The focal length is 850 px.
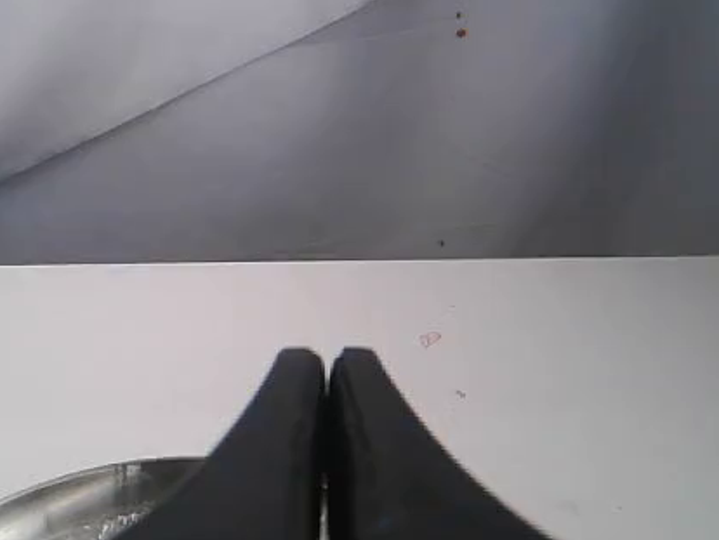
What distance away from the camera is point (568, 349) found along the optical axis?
0.59 m

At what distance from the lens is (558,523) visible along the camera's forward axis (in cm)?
44.0

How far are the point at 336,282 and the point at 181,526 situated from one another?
607mm

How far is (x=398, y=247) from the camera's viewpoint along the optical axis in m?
1.00

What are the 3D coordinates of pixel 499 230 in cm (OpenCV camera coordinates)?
(16.0, -4.6, 99.1)

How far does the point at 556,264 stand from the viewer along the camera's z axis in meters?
0.71

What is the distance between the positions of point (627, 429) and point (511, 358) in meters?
0.09

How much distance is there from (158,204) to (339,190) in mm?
205

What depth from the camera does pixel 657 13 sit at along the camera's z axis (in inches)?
34.15

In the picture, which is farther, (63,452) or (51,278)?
(51,278)

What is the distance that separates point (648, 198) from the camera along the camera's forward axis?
0.97m

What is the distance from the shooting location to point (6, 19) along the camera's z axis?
828mm

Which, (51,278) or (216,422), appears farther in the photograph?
(51,278)

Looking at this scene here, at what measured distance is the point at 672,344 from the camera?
59.5 cm

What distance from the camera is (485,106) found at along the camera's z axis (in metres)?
0.92

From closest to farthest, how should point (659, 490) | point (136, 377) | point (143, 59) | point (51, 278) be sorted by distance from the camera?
point (659, 490), point (136, 377), point (51, 278), point (143, 59)

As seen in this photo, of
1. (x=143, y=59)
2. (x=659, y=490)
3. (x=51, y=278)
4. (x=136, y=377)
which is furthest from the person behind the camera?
(x=143, y=59)

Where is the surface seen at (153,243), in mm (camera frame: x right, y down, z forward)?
(-239, -30, 982)

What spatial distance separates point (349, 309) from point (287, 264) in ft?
0.32

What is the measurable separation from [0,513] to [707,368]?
0.43 metres

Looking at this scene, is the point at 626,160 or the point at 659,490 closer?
the point at 659,490

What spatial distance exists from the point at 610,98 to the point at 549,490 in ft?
1.85

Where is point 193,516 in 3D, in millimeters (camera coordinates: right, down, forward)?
(-15, 22, 77)
